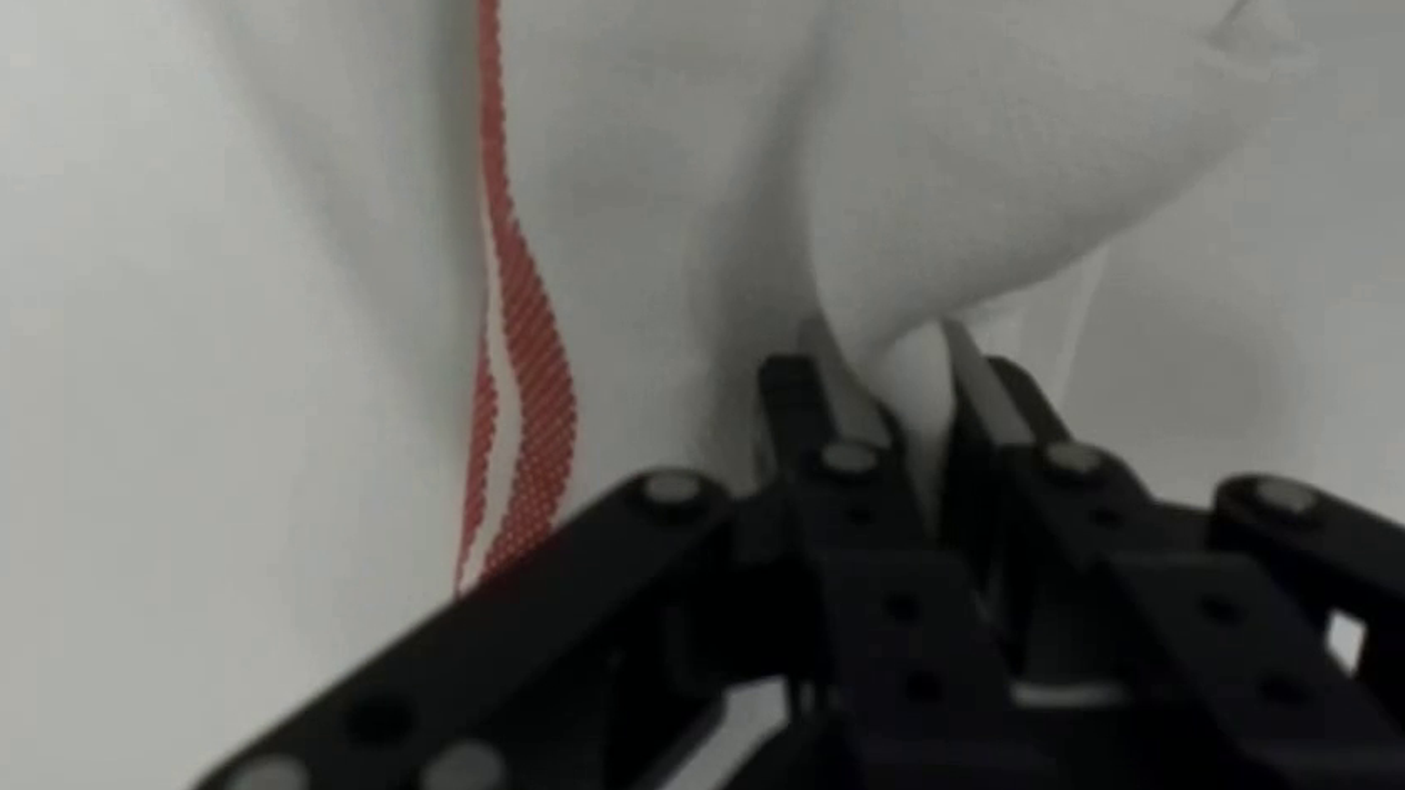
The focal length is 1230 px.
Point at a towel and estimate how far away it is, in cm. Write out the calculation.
Position in the image: (881, 44)
Edges: (479, 158), (1192, 181)
Span in pixels = √((1192 - 479)² + (181 - 158)²) = 713 px
True span ≈ 9.1 cm
Distance = focal length × true span / span in pixels = 1230 × 9.1 / 713 = 15.7 cm
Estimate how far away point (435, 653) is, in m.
0.096
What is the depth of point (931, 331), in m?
0.155
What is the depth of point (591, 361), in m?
0.171
